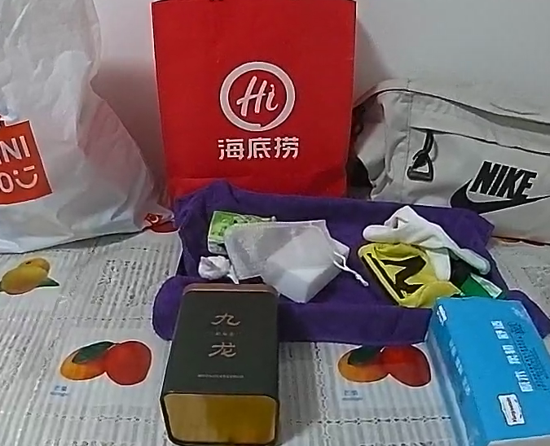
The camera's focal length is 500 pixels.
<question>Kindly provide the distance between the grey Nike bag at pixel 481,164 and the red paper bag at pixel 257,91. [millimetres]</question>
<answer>286 millimetres</answer>
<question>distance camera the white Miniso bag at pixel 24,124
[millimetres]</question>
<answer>455 millimetres</answer>
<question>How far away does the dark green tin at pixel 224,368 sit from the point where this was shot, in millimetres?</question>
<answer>328 millimetres</answer>
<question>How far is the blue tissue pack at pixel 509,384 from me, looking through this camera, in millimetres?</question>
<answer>323 millimetres</answer>
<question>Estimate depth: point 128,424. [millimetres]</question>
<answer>353 millimetres</answer>
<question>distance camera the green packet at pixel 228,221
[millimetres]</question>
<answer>543 millimetres</answer>
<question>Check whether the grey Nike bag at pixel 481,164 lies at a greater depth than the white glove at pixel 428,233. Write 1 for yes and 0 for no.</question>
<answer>1</answer>
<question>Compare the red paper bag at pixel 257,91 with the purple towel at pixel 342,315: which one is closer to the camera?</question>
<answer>The purple towel</answer>
